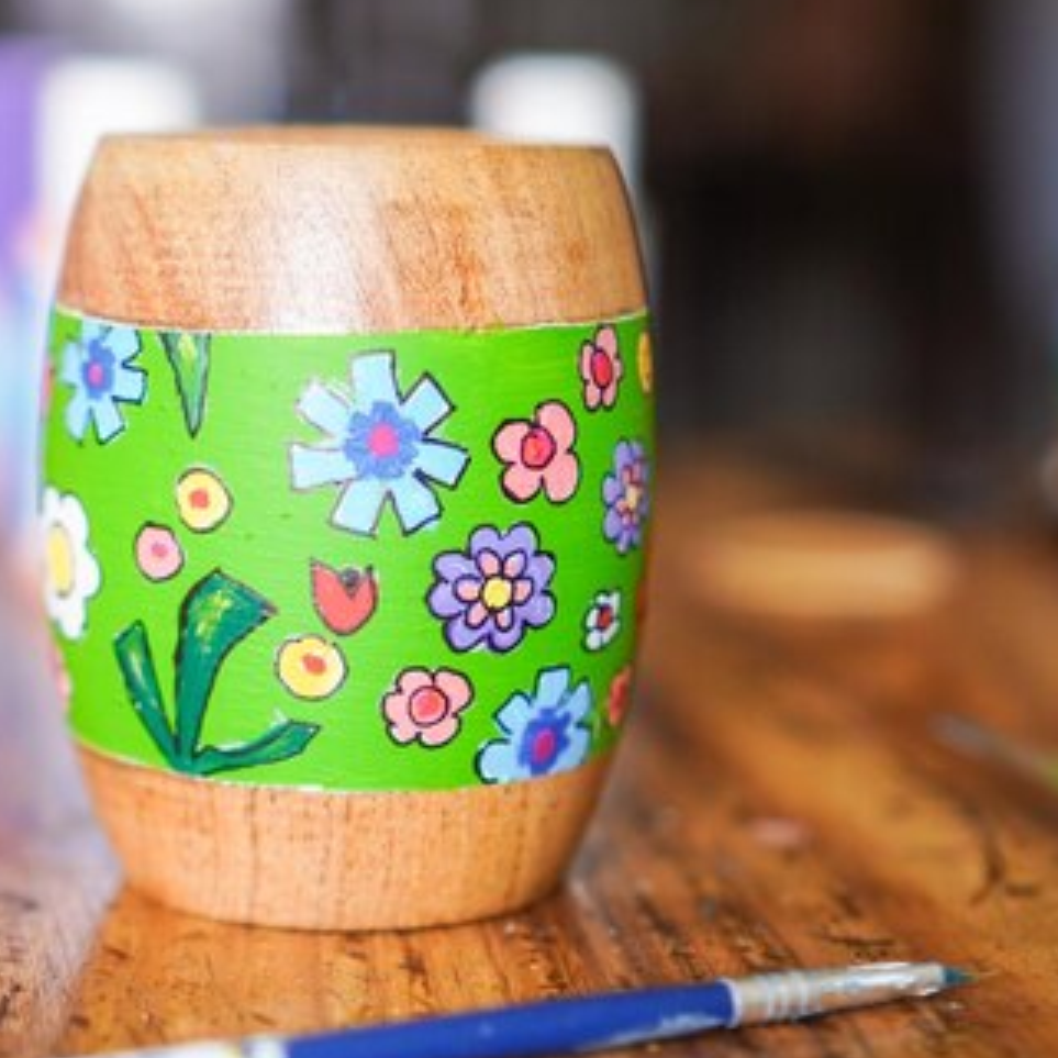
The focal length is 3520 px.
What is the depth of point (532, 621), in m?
0.440
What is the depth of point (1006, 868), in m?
0.483
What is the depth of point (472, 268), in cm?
43.1
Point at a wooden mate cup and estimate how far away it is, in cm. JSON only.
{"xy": [344, 512], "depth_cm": 43.1}
